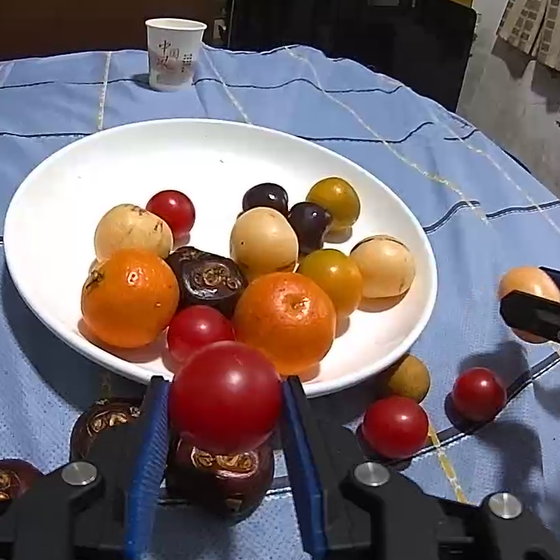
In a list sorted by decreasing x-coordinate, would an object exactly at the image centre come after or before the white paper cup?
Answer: Before
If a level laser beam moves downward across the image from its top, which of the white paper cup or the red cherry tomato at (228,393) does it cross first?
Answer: The white paper cup
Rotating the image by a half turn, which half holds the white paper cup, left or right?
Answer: Right
